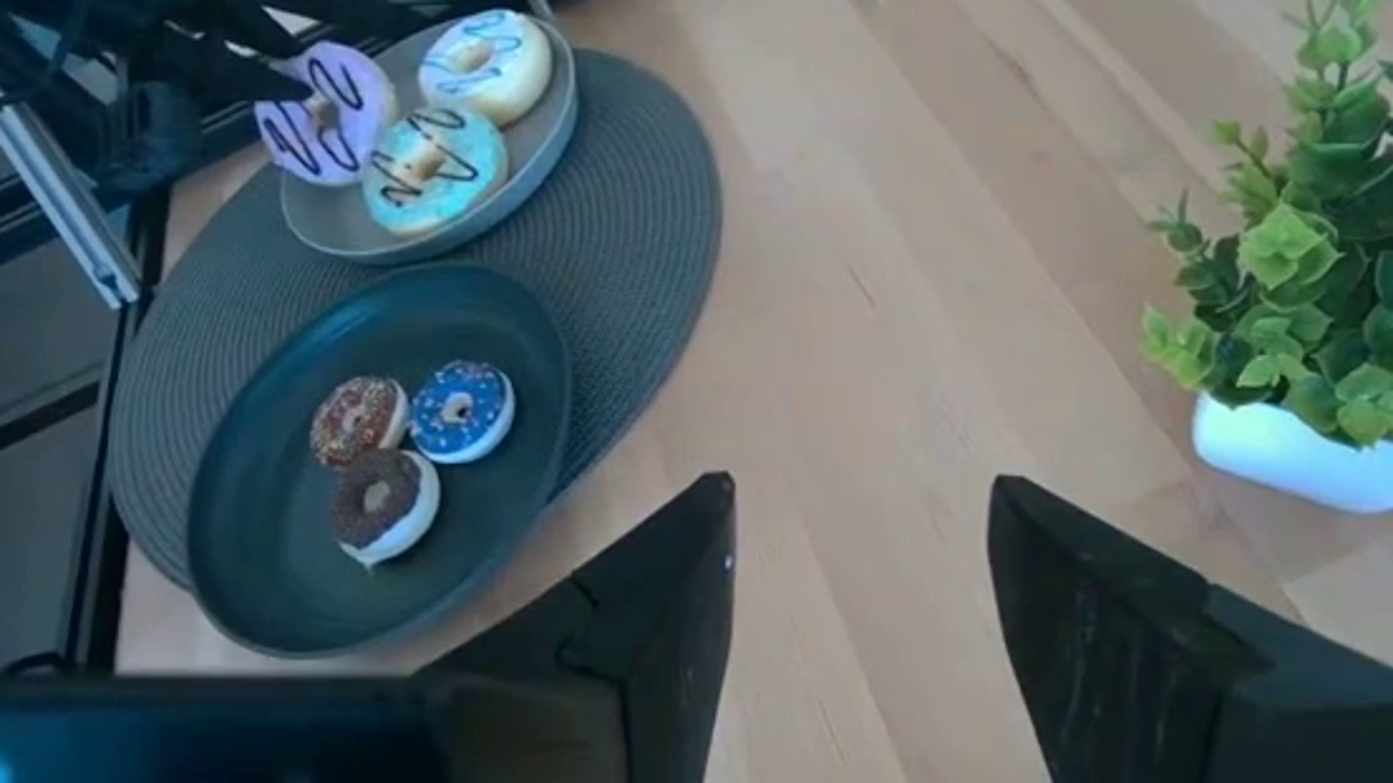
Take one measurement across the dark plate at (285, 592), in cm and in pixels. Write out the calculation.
Physical size ≈ 18.6 cm
Opposite edges: (219, 627), (540, 307)
Size in pixels = √((540 - 219)² + (627 - 307)²) = 453 px
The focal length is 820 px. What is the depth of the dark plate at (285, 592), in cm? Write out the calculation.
Depth = focal length · physical size / size in pixels = 820 · 18.6 / 453 = 33.7 cm
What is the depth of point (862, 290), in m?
0.370
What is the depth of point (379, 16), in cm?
53.1
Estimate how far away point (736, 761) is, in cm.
28.5
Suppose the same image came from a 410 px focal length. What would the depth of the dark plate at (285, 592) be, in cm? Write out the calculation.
Depth = focal length · physical size / size in pixels = 410 · 18.6 / 453 = 16.8 cm
